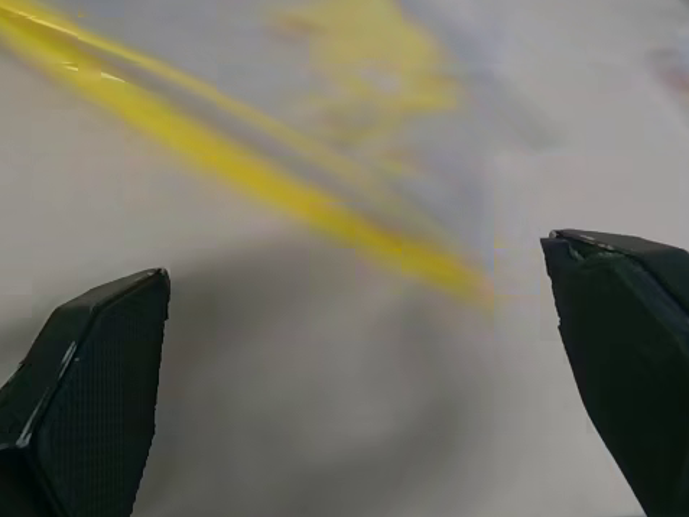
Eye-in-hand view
Need the closer of the spot at pixel [366, 459] and the spot at pixel [610, 392] to the camera.
Answer:
The spot at pixel [610, 392]
the camera and the spot at pixel [343, 137] less than 40 centimeters apart? (Y/N)
Answer:
Y
Tell me if the spot at pixel [425, 85] is beyond 50 centimeters from the camera. (Y/N)
Answer:
N
I want to know how far the spot at pixel [88, 91] is from the camera. Answer in centimeters.
Answer:
14.3 centimeters
how far away is the spot at pixel [363, 165] from the camera in this shot
Answer in centimeters.
Answer:
18.2 centimeters
